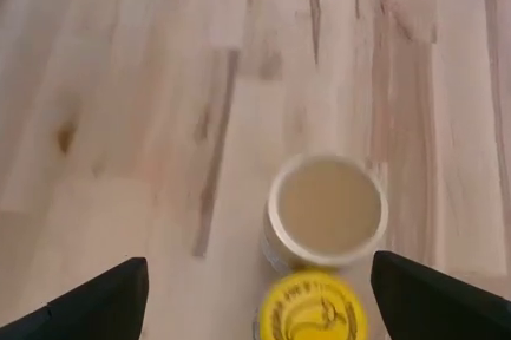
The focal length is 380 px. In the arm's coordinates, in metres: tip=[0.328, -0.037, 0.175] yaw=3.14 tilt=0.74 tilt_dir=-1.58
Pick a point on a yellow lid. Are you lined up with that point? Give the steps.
Yellow lid: pixel (312, 316)
Going straight down, the gripper lands at: (239, 330)
Error right in the picture ≈ 0.029 m
Error up in the picture ≈ -0.004 m
Picture right, in the arm's axes = (cos(yaw), sin(yaw)) = (cos(3.14), sin(3.14)) = (-1.000, 0.002)
Picture up, in the arm's axes = (-sin(yaw), cos(yaw)) = (-0.002, -1.000)
Move = error right × picture right + error up × picture up = 0.029 × (-1.000, 0.002) + (-0.004) × (-0.002, -1.000) = (-0.029, 0.004) m
Goal = tip + move = (0.328, -0.037) + (-0.029, 0.004) = (0.299, -0.033) m
Length of the move = √((-0.029)² + 0.004²) = 0.029 m
Lined up (within 0.02 m)? 0.029 ≥ 0.02, so no
